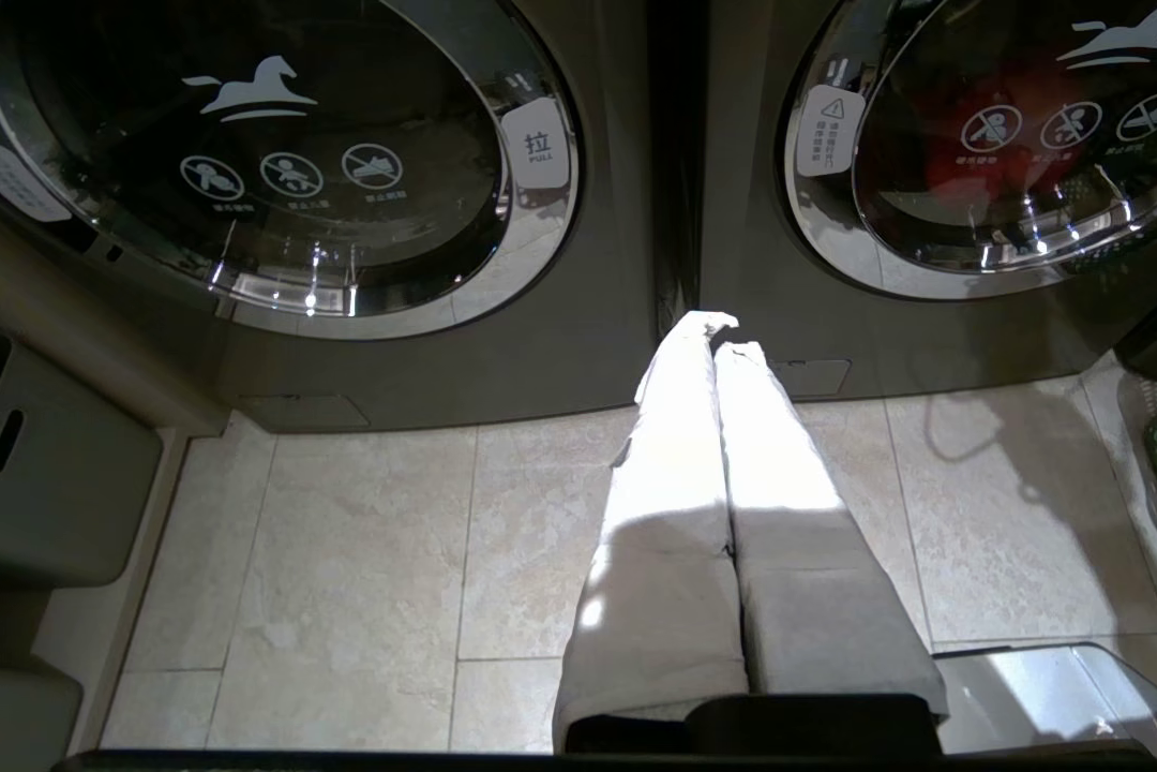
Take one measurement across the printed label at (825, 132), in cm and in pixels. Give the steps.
Actual size ≈ 5.7 cm
Opposite edges: (798, 126), (855, 140)
Size in the image = √((855 − 798)² + (140 − 126)²) = 59 px
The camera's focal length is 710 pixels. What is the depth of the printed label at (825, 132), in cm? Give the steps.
Distance = focal length × actual size / size in the image = 710 × 5.7 / 59 = 68.6 cm
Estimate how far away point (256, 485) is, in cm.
114.9
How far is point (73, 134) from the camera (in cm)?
61.1
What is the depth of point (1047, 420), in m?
1.14
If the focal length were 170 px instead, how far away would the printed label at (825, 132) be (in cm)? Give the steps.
Distance = focal length × actual size / size in the image = 170 × 5.7 / 59 = 16.4 cm
